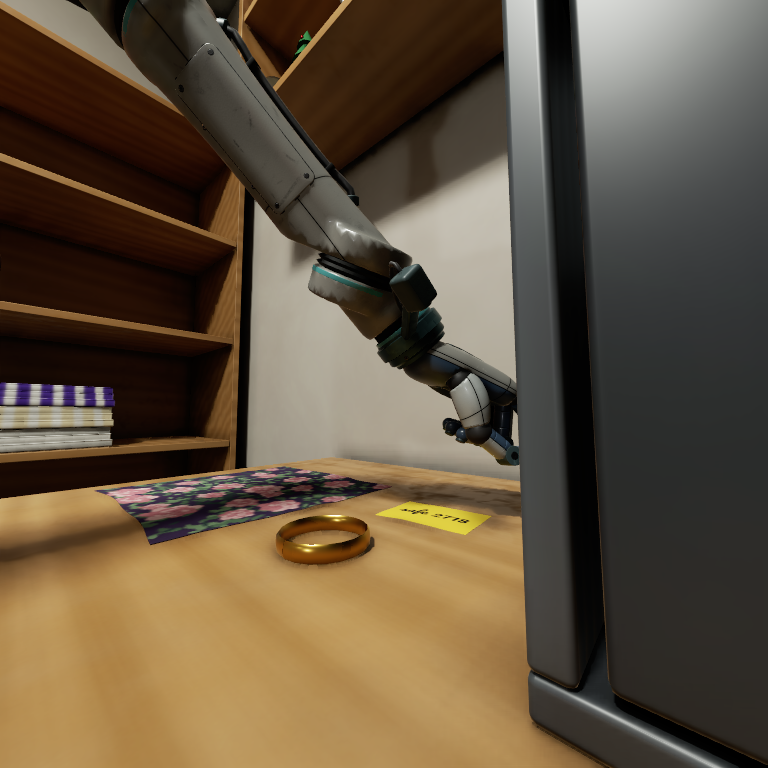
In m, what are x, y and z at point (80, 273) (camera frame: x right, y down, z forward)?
(-0.906, -0.330, 1.008)

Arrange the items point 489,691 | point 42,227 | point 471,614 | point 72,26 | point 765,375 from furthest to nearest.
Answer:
point 72,26, point 42,227, point 471,614, point 489,691, point 765,375

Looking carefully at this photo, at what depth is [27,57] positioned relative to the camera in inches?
30.85

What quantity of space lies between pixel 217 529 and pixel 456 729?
0.787ft

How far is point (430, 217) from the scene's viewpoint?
0.632 metres

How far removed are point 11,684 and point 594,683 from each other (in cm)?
19.6

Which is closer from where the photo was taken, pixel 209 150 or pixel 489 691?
pixel 489 691

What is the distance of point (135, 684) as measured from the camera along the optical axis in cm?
11.9

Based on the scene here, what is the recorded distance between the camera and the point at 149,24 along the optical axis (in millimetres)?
228

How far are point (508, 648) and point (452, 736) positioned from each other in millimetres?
48

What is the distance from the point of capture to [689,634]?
0.081 metres

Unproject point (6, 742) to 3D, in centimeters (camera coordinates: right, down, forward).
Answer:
(-11.0, 10.5, 9.8)

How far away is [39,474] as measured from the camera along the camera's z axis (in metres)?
0.919

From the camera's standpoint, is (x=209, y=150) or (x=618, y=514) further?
(x=209, y=150)

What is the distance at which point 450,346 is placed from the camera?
29.4cm

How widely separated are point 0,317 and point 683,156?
109.6 cm

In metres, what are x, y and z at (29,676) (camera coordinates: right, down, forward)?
(-0.129, 0.107, 0.123)

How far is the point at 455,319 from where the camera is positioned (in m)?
0.582

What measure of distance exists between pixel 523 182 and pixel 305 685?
0.623 ft

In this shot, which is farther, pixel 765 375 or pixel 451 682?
pixel 451 682

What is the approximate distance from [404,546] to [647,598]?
0.176 m

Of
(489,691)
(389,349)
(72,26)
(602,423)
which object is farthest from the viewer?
(72,26)

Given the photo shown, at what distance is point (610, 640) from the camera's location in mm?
91
